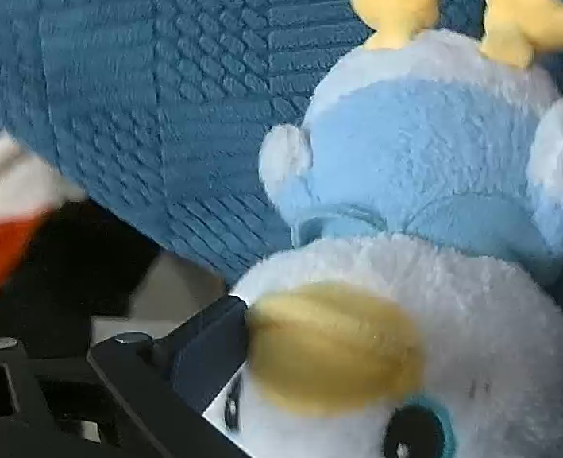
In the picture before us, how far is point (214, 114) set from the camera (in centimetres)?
32.1

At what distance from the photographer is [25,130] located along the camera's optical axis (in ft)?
1.021

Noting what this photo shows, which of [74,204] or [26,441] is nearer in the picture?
[26,441]

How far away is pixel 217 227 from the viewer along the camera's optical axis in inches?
14.10

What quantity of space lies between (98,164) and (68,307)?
79 millimetres

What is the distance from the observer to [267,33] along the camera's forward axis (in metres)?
0.301

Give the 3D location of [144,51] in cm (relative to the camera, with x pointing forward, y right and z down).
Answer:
(29.9, -7.3, -8.9)

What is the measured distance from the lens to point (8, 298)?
1.015ft

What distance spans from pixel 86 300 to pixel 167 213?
2.73 inches

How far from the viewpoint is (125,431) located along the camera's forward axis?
0.091 m

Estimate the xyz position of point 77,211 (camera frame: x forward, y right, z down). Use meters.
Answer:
(0.363, -0.128, -0.010)

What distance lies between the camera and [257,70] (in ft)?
1.015

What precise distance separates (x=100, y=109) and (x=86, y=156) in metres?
0.026

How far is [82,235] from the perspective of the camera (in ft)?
1.160

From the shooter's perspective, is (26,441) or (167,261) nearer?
(26,441)

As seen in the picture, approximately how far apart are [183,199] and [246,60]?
0.290 feet

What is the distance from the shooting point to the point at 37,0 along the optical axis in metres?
0.279

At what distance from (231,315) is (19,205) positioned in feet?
0.953

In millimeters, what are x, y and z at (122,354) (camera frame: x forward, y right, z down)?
(107, -30, 22)

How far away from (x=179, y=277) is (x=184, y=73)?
0.424ft
